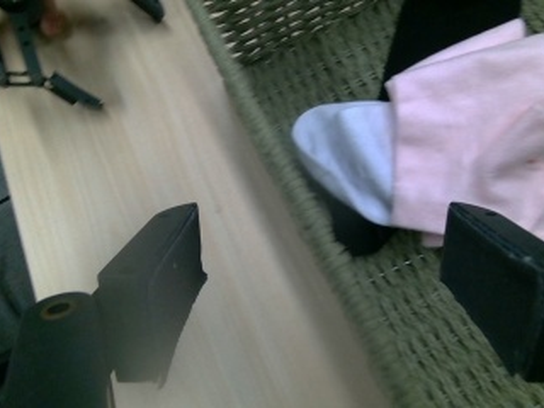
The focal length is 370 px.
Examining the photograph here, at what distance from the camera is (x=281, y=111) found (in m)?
0.275

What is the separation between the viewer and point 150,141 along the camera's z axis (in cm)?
29.7

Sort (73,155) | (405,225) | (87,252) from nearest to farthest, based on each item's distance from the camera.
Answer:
(405,225) → (87,252) → (73,155)

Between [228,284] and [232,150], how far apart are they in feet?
0.326

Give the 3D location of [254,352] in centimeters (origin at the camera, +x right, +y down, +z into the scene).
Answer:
(-1.1, 9.6, 23.8)

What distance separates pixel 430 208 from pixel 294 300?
4.06 inches

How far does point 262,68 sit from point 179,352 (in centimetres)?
21.5

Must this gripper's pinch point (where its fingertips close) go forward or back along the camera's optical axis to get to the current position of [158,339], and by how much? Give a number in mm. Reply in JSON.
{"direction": "back", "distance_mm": 39}

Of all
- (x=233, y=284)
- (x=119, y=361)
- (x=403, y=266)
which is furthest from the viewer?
(x=233, y=284)

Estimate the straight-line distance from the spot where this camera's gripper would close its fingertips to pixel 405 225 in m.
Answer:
0.111

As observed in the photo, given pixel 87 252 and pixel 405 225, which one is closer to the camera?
pixel 405 225

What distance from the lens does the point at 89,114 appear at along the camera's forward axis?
0.316 metres

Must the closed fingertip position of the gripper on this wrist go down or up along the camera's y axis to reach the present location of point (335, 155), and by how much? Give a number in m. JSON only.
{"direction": "up", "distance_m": 0.037}

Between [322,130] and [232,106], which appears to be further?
[232,106]

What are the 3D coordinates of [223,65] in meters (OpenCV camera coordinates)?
(-0.021, -0.060, 0.159)

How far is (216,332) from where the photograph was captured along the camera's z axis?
24.7 centimetres

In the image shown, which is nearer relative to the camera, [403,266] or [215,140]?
[403,266]

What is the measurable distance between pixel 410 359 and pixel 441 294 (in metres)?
0.043

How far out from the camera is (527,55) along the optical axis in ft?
0.615

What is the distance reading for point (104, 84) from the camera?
1.058 ft

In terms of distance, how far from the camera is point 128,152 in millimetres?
299

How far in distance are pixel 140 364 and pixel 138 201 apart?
0.229 m

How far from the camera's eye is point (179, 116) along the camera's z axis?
29.9 centimetres

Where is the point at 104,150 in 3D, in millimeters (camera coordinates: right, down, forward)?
(-135, -43, 303)

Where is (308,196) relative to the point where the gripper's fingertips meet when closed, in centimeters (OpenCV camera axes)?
(0.0, -0.9, 2.5)

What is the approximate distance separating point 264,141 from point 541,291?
0.105m

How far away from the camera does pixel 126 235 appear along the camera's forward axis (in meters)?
0.278
